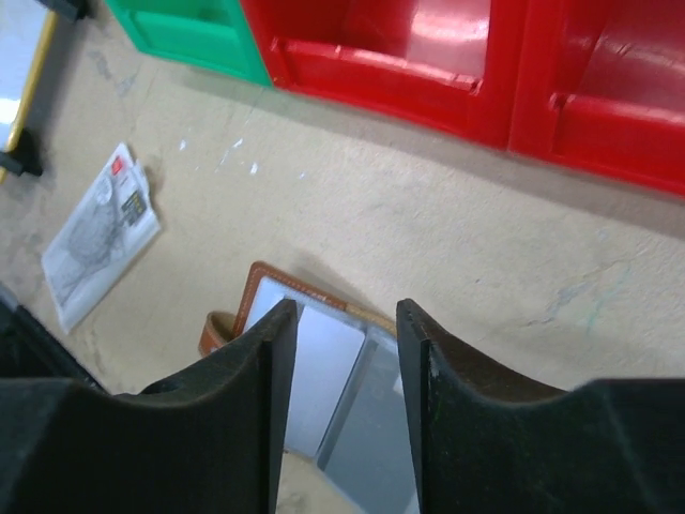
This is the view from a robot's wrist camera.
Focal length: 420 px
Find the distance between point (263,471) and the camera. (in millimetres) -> 86 millimetres
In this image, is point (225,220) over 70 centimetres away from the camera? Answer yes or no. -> No
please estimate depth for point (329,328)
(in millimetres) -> 228 millimetres
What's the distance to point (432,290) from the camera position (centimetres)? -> 20.8 centimetres
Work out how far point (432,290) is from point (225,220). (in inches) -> 5.8 inches
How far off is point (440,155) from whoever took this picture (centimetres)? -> 20.2 centimetres
